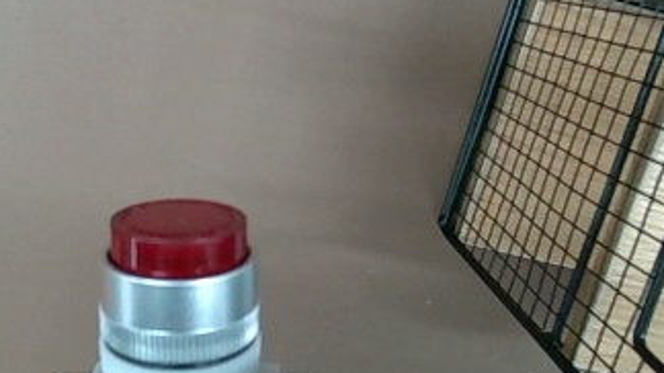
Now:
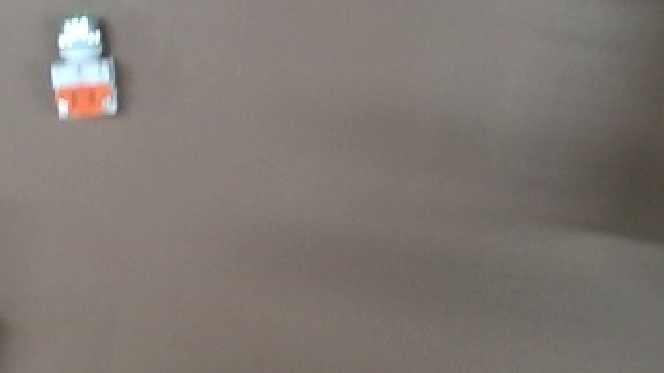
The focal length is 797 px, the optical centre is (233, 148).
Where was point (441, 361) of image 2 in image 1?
out of view
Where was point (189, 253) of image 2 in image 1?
out of view
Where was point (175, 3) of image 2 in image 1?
out of view
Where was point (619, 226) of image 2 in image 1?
[365, 240]
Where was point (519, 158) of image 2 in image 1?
[245, 159]
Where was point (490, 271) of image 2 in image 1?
hidden
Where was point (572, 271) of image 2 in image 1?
[311, 289]
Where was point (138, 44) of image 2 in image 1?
out of view
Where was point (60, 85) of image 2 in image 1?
out of view
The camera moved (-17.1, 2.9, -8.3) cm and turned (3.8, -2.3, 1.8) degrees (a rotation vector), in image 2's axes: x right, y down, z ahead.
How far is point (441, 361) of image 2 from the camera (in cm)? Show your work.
In image 1: out of view, so can't triangulate
Depth by eye ≈ 57.5 cm
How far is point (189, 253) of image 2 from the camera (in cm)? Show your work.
In image 1: out of view, so can't triangulate
Depth by eye ≈ 55.8 cm
